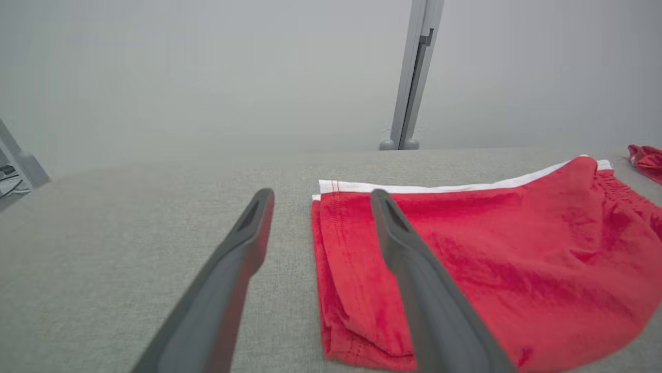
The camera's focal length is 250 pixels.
which one closer to camera, the spot at pixel 447,153 or the spot at pixel 198,337? Answer in a sentence.
Looking at the spot at pixel 447,153 and the spot at pixel 198,337, what sits nearer the lens is the spot at pixel 198,337.
hey which is further back, the spot at pixel 365,248 or the spot at pixel 222,207
Answer in a sentence.
When the spot at pixel 365,248 and the spot at pixel 222,207 are compared by camera distance, the farther is the spot at pixel 222,207.
What's the extra depth of the spot at pixel 126,90 beyond the spot at pixel 243,173? Roughly is fine. Answer in a sentence.
The spot at pixel 126,90 sits deeper in the scene than the spot at pixel 243,173, by 241 millimeters.
how far away is the spot at pixel 281,64 from the camera in this shot
Roughly is fine. Answer in a sentence.
Seen from the camera, the spot at pixel 281,64 lies at a depth of 555 millimeters.
Measure the spot at pixel 126,90 to the spot at pixel 198,337, straight line. Roughly is fine. Answer in a sentence.
Between the spot at pixel 126,90 and the spot at pixel 198,337, the distance is 707 millimeters.
